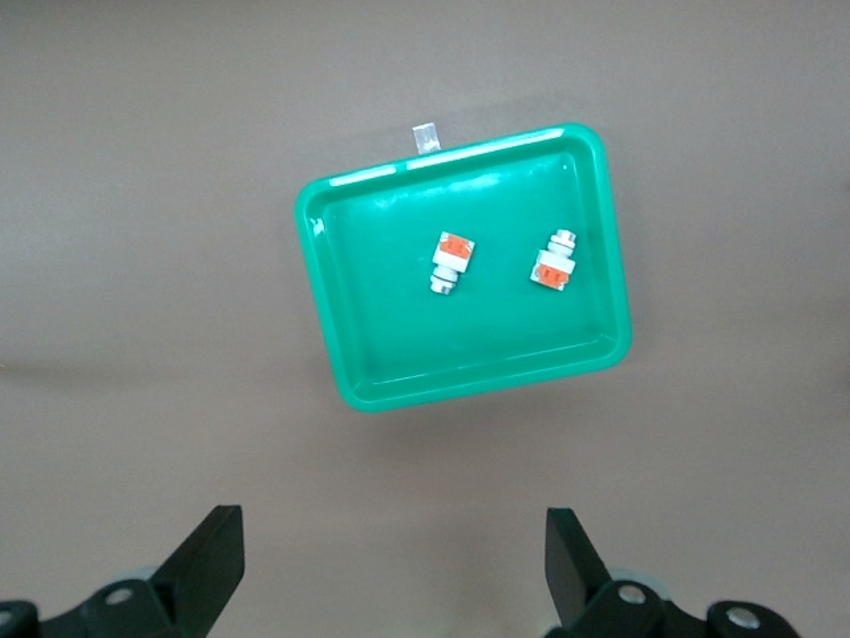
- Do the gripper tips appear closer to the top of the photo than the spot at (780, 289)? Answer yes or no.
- No
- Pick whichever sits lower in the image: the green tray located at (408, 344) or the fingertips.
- The fingertips
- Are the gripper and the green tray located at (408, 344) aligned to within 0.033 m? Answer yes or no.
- Yes
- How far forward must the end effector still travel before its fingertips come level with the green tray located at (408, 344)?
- 44.1 cm
